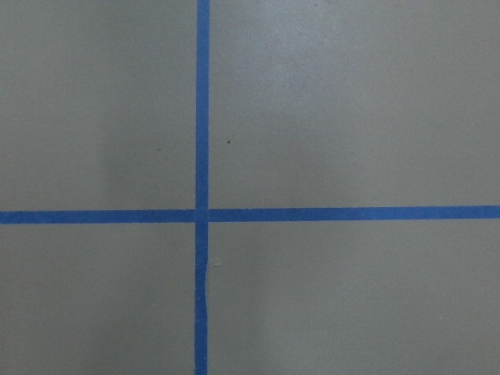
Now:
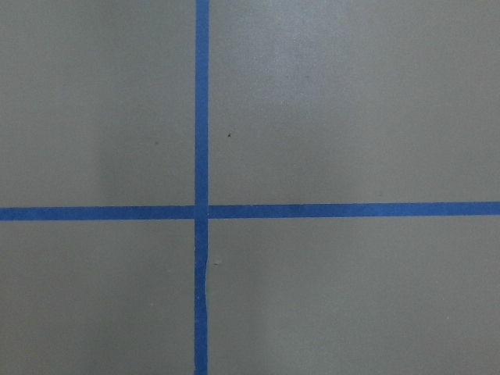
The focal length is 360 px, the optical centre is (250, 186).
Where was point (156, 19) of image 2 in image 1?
[159, 31]
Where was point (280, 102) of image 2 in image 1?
[278, 110]
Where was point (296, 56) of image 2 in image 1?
[293, 66]
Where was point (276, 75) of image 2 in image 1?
[274, 84]
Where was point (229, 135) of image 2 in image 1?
[228, 141]
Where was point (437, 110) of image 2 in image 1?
[428, 117]
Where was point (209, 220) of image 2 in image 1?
[209, 224]
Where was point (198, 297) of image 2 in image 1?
[198, 298]
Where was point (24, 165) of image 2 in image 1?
[32, 170]
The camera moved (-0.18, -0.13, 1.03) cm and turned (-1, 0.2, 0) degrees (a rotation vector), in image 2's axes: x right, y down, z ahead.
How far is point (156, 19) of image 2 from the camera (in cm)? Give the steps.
Same point in image 1: (159, 31)
Lens distortion: small
With the camera's turn undone = (159, 31) rotated by (1, -0.2, 0) degrees = (157, 23)
Shift in y = 23 - 19 = 4 px, too small to triangulate
Estimated depth: about 27.5 cm
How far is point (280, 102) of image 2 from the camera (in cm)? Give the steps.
Same point in image 1: (278, 110)
Lens distortion: small
With the camera's turn undone = (278, 110) rotated by (1, -0.2, 0) degrees = (277, 103)
Shift in x = 277 - 280 = -3 px, too small to triangulate
Estimated depth: about 27.3 cm
